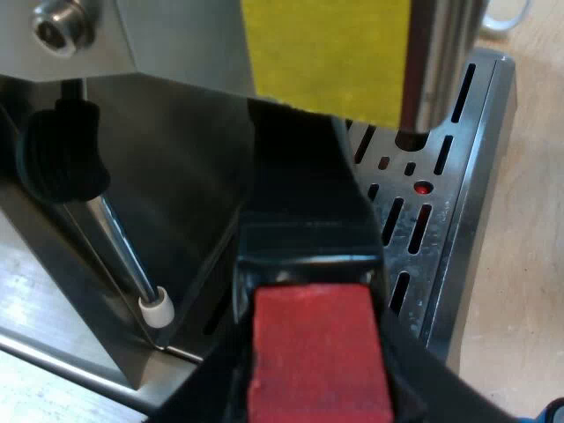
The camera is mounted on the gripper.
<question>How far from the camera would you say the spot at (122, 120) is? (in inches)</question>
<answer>~7.3 in</answer>
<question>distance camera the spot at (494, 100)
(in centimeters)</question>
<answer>~35.0 cm</answer>
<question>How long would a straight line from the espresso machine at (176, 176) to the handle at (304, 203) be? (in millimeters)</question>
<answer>~129 mm</answer>
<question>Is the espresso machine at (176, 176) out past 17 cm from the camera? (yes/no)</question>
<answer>yes</answer>
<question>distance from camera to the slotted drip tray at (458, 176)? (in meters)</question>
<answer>~0.309 m</answer>
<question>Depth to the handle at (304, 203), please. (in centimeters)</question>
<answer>~11.1 cm</answer>
